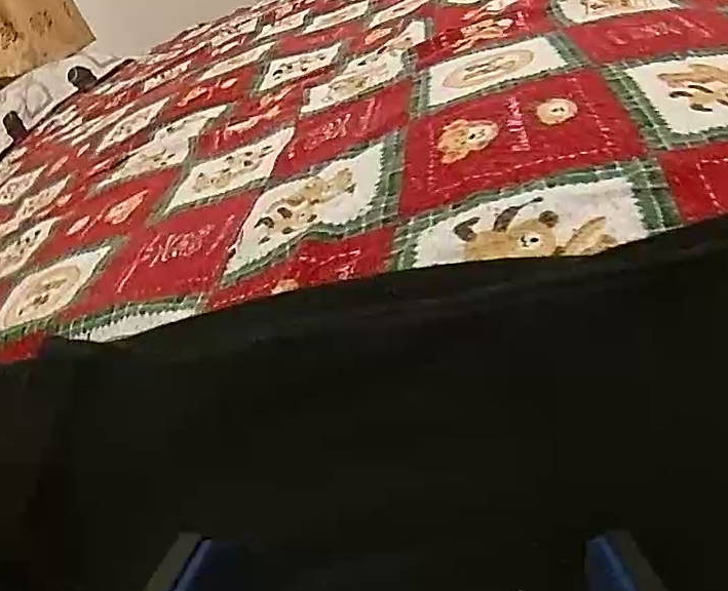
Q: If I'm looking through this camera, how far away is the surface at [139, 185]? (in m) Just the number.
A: 0.430
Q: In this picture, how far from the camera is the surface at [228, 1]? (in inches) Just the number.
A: 85.4
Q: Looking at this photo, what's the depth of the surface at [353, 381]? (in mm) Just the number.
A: 155
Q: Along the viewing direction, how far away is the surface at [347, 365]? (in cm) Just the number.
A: 15.8
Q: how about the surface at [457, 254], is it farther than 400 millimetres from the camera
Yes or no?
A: No
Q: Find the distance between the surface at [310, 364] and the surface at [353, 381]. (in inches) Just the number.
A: 0.6
